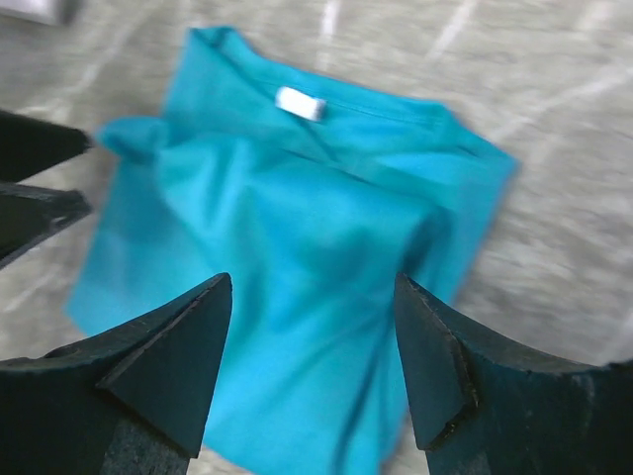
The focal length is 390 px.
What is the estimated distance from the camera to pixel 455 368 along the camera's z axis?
0.08 m

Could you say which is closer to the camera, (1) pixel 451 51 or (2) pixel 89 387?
(2) pixel 89 387

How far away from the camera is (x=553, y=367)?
2.44 inches

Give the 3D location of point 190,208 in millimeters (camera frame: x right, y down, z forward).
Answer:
(-68, -14, 197)

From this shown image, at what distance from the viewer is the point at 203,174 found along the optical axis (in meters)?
0.20

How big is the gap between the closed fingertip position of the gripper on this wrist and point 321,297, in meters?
0.03

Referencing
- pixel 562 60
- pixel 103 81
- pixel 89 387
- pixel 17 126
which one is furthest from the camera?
pixel 103 81

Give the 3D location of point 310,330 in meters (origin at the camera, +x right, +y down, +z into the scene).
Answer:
(-0.007, 0.045, 0.186)

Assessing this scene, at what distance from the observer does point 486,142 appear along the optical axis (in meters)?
0.19

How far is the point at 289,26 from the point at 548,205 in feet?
0.59

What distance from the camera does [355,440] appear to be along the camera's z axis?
0.18 m

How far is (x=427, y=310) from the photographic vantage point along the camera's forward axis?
0.341 ft

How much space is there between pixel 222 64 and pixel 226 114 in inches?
1.23

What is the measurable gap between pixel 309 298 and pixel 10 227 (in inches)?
5.49

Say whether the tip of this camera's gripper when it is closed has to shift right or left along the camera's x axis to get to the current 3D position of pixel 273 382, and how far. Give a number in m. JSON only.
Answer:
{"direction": "left", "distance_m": 0.020}

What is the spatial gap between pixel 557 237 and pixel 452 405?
0.446 ft

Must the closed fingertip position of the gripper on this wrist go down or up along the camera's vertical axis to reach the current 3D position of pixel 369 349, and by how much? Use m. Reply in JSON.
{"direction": "down", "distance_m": 0.035}

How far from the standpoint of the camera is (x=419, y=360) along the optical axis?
4.17 inches

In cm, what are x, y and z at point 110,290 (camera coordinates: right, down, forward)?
(-13.8, 3.5, 24.9)

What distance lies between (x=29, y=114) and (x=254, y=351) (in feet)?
1.02

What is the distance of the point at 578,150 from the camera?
0.18m

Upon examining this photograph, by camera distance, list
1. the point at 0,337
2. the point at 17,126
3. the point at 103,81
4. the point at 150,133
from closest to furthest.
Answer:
the point at 150,133
the point at 17,126
the point at 103,81
the point at 0,337

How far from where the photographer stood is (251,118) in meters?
0.24

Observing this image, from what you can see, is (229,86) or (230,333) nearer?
(230,333)

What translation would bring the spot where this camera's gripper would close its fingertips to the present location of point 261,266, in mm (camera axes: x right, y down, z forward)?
(-25, -3, 40)

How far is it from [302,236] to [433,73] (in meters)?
0.11

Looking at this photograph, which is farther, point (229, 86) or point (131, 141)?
point (229, 86)
